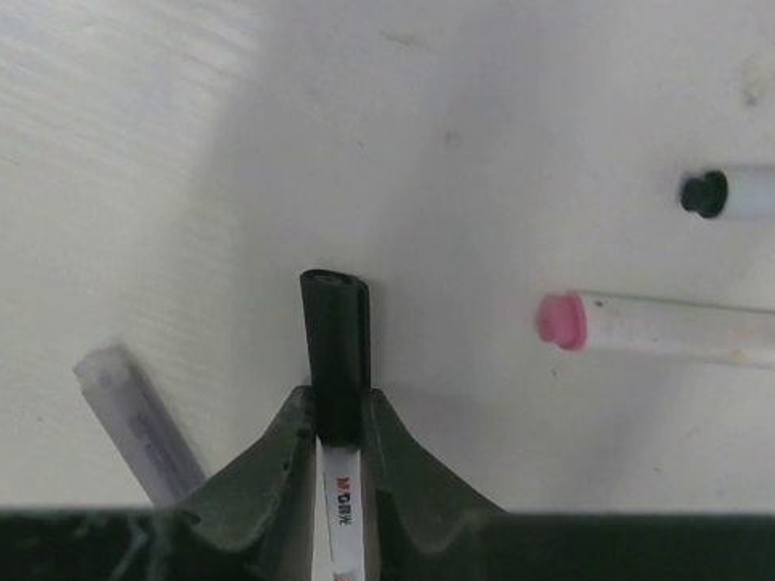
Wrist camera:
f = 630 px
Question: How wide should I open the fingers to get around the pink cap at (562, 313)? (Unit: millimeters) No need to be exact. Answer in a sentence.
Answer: I'd say 11 millimetres.

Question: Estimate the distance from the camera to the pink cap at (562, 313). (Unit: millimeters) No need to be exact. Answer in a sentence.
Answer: It's about 136 millimetres away.

